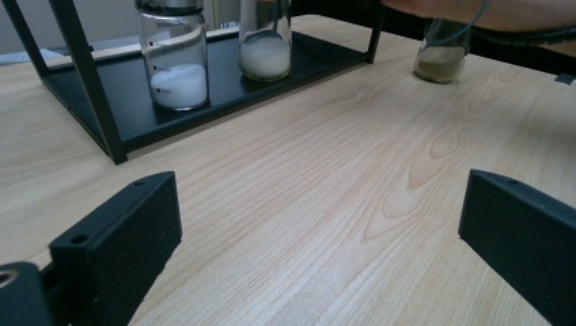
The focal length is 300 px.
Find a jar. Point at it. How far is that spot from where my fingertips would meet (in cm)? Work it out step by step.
Where the fingertips would meet: pixel (312, 183), depth ~ 11.4 cm
Jar: pixel (170, 19), depth ~ 23.8 cm
Forward = object depth - fingertip depth = 23.8 - 11.4 = 12.4 cm
Right of the fingertips ~ -10.5 cm
Down from the fingertips ~ -12.4 cm
Total distance = sqrt(forward**2 + right**2 + down**2) = sqrt(12.4**2 + (-10.5)**2 + (-12.4)**2) = 20.4 cm
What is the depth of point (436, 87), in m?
0.403
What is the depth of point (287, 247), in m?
0.181
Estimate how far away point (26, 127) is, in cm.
26.8
